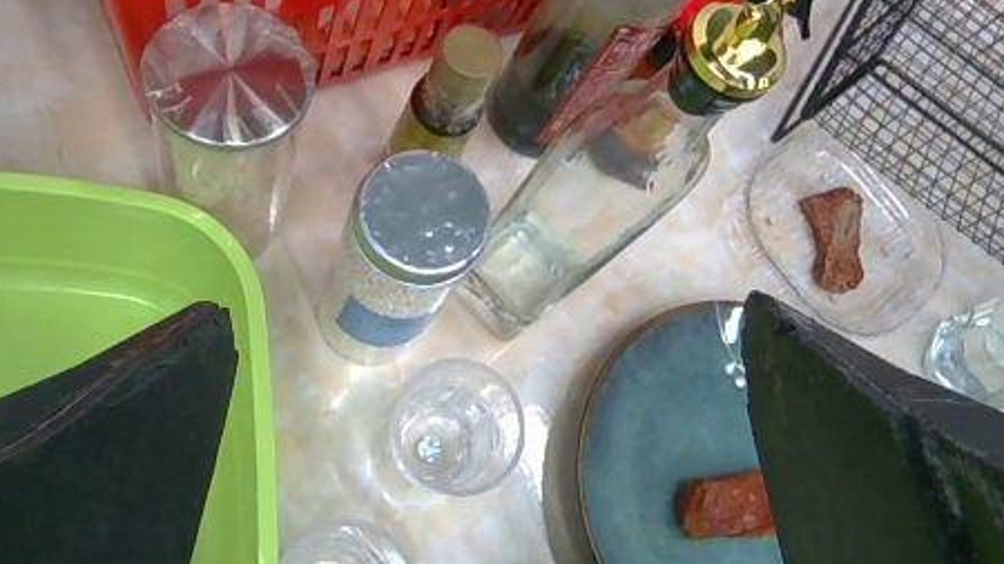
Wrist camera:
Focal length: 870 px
Suppose the image is cut down the middle and the two halves trade places. Would the metal lid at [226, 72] then sit in the left-hand half?

No.

Pushing the metal lid from its left side in the image, would it travel toward the edge or the middle of the photo?

The middle.

